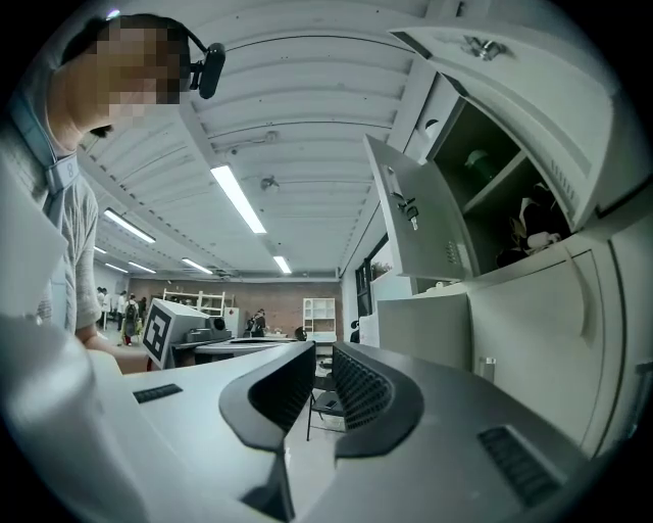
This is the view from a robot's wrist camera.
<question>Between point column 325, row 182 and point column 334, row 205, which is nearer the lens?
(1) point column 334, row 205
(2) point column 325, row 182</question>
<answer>2</answer>
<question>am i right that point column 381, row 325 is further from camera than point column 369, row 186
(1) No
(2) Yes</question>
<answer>1</answer>
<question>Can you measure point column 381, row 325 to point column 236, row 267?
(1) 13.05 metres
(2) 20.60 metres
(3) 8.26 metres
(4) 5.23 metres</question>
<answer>4</answer>
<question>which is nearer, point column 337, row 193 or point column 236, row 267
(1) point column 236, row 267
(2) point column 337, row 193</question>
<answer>2</answer>
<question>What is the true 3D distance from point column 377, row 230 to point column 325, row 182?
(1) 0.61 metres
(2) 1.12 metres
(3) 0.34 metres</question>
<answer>2</answer>
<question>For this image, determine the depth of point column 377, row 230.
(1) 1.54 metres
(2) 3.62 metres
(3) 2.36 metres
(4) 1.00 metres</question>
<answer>3</answer>
